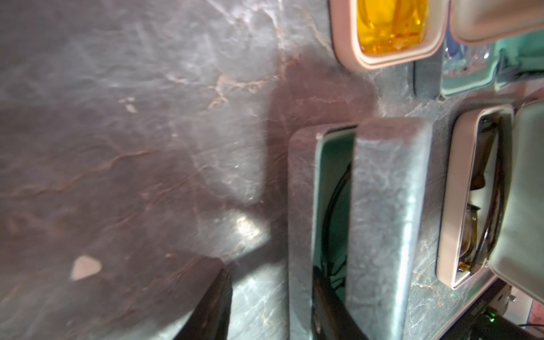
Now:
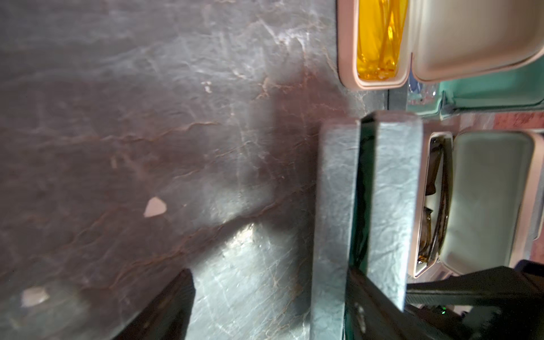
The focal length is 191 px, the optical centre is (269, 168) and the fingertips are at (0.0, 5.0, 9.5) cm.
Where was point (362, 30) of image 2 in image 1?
out of view
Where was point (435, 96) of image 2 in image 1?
[489, 59]
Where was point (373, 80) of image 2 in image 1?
[386, 52]
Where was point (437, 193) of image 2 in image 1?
[488, 187]
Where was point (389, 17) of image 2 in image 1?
out of view
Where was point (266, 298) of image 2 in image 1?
[255, 338]
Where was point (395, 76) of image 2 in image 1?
[422, 42]
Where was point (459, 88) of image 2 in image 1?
[528, 42]
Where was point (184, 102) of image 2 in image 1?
[98, 131]
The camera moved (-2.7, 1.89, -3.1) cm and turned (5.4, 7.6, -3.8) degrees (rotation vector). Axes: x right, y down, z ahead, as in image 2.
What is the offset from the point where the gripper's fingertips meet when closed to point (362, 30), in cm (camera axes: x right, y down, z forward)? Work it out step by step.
Same point in image 1: out of view, so can't triangulate
Depth by eye ≈ 13.0 cm
Right of the camera ≈ 6.3 cm
Down from the camera ≈ -8.8 cm
Offset = (right, down, depth) − fingertips = (6.3, -8.8, 13.0) − (0.0, 5.0, 9.5) = (6.3, -13.8, 3.5) cm
Between the fingers? no
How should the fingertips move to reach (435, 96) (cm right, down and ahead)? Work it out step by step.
Same point in image 1: (489, 59)
Lens distortion: small
With the camera's turn undone = (489, 59) rotated by (-5.4, -7.6, 3.8) degrees = (435, 105)
Disparity in y = 105 − 96 = 9 px, too small to triangulate
Depth by eye ≈ 18.9 cm
Right of the camera ≈ 16.5 cm
Down from the camera ≈ -6.7 cm
Offset = (right, down, depth) − fingertips = (16.5, -6.7, 18.9) − (0.0, 5.0, 9.5) = (16.5, -11.7, 9.4) cm
Between the fingers? no
